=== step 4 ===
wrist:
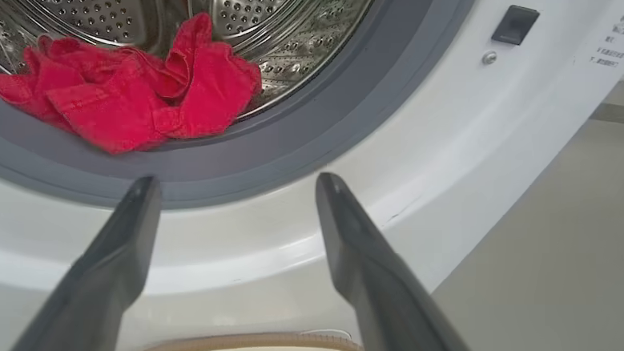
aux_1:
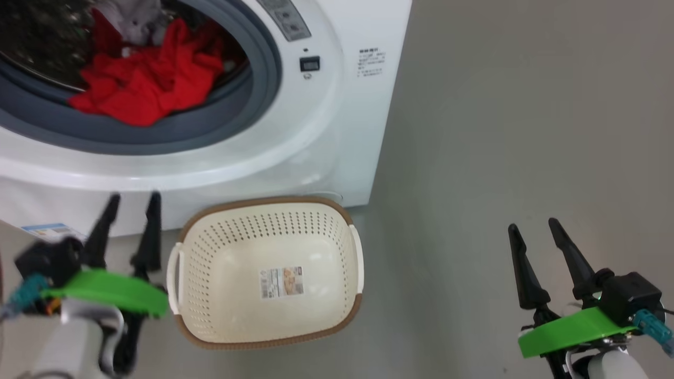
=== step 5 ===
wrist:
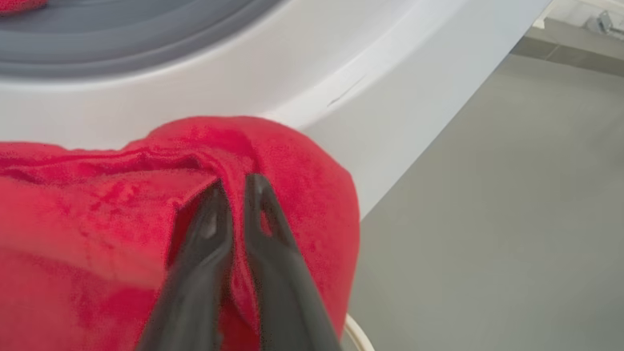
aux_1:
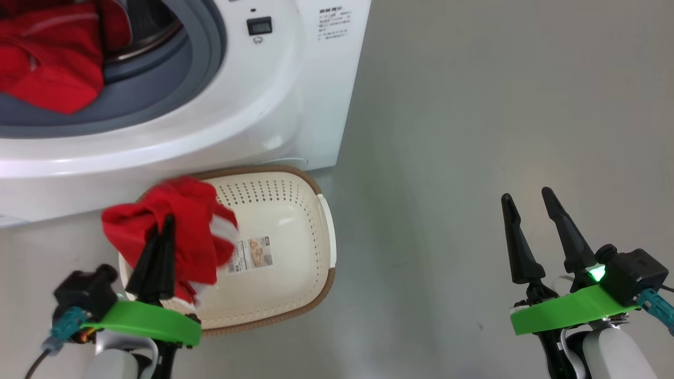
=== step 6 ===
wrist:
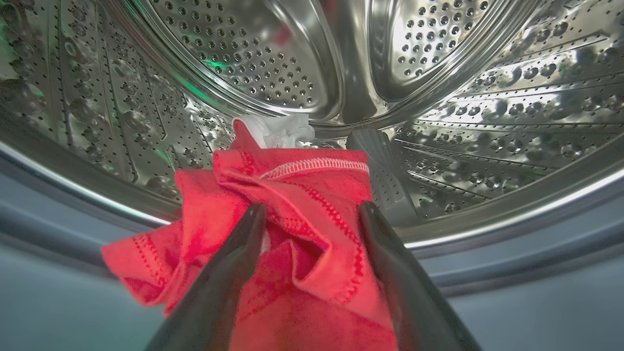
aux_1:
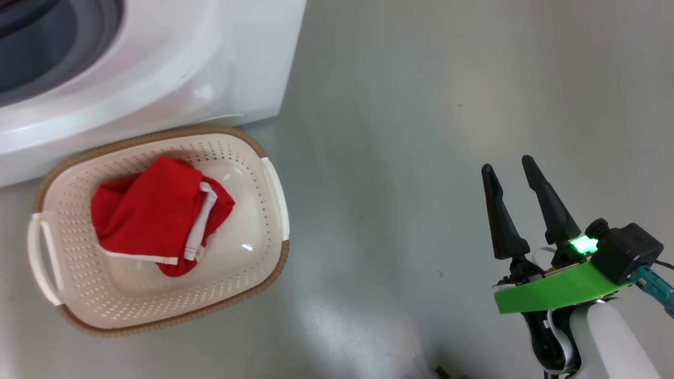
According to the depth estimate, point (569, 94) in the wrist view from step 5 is 1.481 metres from the camera.
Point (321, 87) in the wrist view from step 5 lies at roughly 0.256 metres from the camera.
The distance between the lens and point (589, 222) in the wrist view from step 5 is 0.960 metres.
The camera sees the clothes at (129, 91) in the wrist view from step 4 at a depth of 0.272 metres.
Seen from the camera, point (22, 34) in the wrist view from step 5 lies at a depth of 0.169 metres.
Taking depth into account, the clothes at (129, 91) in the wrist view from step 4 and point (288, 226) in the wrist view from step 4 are 0.166 metres apart.
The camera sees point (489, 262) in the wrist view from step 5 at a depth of 0.732 metres.
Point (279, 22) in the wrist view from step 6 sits 0.300 metres from the camera.
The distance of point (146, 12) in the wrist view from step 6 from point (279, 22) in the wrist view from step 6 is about 0.163 metres.
